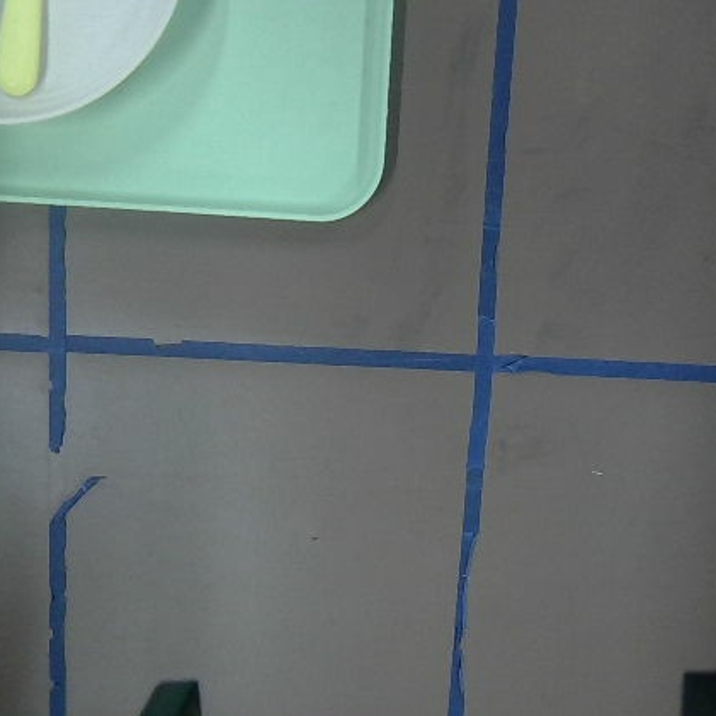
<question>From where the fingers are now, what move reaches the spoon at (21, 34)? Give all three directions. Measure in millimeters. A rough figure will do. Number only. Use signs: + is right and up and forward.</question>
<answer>-203, +229, +279</answer>
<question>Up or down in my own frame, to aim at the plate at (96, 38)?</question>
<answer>up</answer>
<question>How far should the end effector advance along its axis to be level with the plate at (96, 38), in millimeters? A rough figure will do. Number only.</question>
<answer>285</answer>
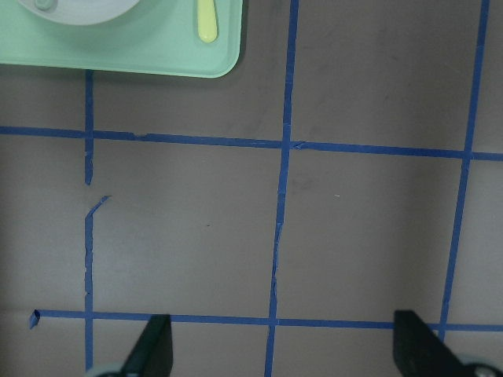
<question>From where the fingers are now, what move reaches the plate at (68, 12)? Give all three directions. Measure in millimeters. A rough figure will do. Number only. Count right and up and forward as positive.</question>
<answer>-231, +238, +289</answer>
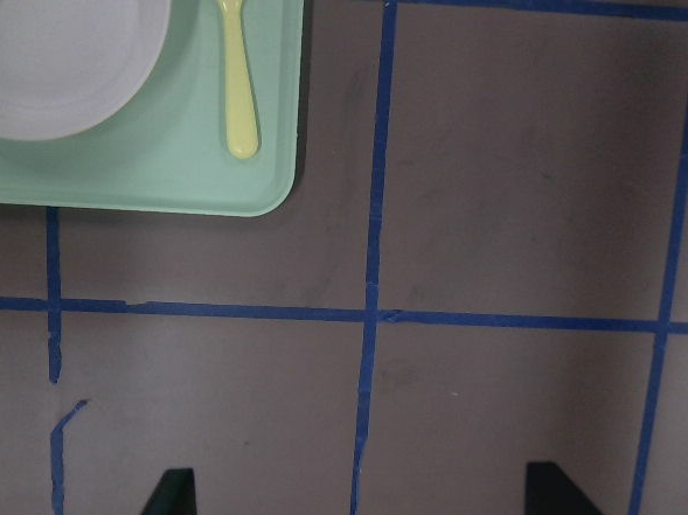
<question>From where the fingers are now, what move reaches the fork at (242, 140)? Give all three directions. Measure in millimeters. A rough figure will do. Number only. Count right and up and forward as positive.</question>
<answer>-68, +136, +250</answer>
